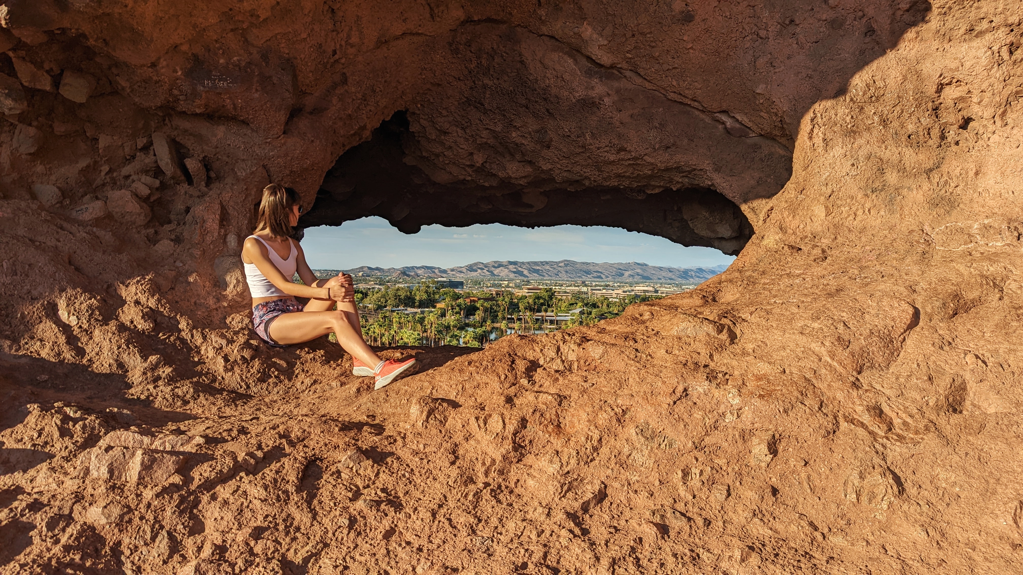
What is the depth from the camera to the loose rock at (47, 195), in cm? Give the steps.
Edges: (34, 195), (62, 195)
True size across the view ≈ 19.7 cm
Size in pixels = 62 - 34 = 28 px
Focal length ≈ 600 px
Depth = focal length × true size / size in pixels = 600 × 19.7 / 28 = 422.1 cm
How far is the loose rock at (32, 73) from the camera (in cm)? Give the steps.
Edges: (13, 63), (55, 89)
True size across the view ≈ 32.3 cm
Size in pixels = √((55 - 13)² + (89 - 63)²) = 49 px
Depth = focal length × true size / size in pixels = 600 × 32.3 / 49 = 395.5 cm
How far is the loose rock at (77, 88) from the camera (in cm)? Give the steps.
Edges: (61, 77), (94, 88)
True size across the view ≈ 24.6 cm
Size in pixels = √((94 - 61)² + (88 - 77)²) = 35 px
Depth = focal length × true size / size in pixels = 600 × 24.6 / 35 = 421.7 cm
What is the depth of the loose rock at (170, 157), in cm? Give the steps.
Edges: (159, 132), (174, 181)
True size across the view ≈ 38.7 cm
Size in pixels = √((174 - 159)² + (181 - 132)²) = 51 px
Depth = focal length × true size / size in pixels = 600 × 38.7 / 51 = 455.3 cm
